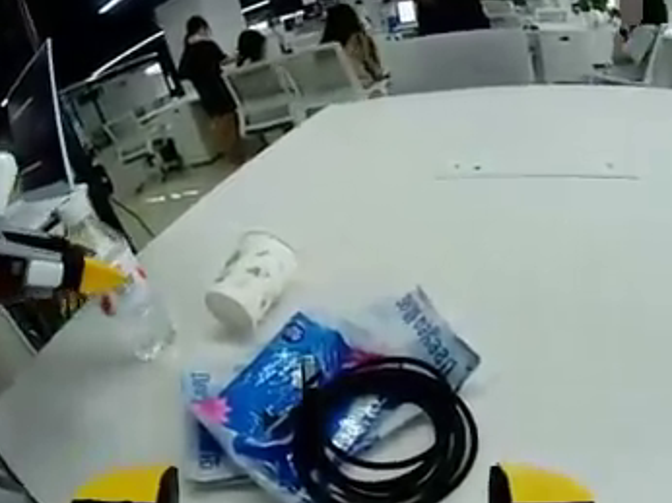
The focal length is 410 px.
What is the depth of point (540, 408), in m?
0.232
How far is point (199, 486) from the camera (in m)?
0.257
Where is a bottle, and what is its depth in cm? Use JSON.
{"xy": [136, 309], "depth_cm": 36.1}
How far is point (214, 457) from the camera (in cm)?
26.1
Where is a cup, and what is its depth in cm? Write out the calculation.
Position in the image: (257, 270)
Endpoints: (225, 323), (278, 239)
Apparent span = √((278 − 225)² + (323 − 239)²) = 99 px
Real span ≈ 9.5 cm
Distance = focal length × real span / apparent span = 410 × 9.5 / 99 = 39.3 cm
